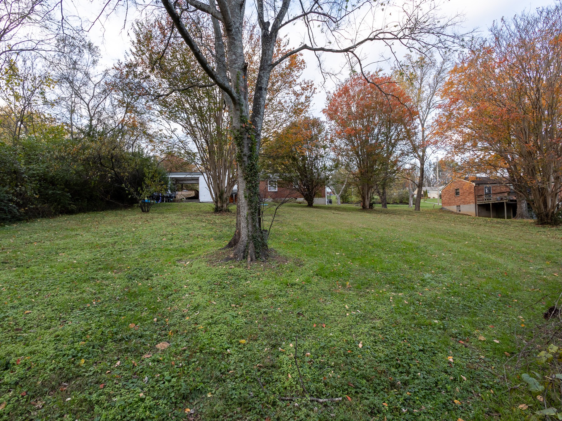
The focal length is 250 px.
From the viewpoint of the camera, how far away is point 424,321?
345cm

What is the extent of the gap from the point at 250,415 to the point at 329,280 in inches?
114

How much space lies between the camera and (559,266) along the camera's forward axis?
6160 mm

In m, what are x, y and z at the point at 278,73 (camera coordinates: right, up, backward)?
(-0.13, 6.95, -12.53)

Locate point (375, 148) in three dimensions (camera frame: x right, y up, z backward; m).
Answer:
(7.14, 4.76, -18.99)

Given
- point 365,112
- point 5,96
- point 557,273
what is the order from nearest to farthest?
point 557,273 → point 5,96 → point 365,112

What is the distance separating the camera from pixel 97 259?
5046 millimetres

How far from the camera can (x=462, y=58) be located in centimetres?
1317

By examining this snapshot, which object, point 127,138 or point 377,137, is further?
point 377,137

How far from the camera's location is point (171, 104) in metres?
11.1

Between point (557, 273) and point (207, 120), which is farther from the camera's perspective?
point (207, 120)

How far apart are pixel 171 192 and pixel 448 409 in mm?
20911

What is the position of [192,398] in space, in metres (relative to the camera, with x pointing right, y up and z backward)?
(-0.76, -1.61, -2.11)

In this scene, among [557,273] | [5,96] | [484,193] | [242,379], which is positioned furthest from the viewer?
[484,193]

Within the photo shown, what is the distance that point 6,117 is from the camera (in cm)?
1279

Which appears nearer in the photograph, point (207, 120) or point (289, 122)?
point (207, 120)

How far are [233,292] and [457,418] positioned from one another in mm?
2935

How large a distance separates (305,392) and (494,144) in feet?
53.4

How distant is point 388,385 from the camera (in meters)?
2.35

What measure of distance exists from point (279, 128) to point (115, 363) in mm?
13348

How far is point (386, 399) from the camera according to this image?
7.21 ft

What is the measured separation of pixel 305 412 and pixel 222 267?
10.4 ft

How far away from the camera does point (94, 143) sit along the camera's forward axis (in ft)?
38.1
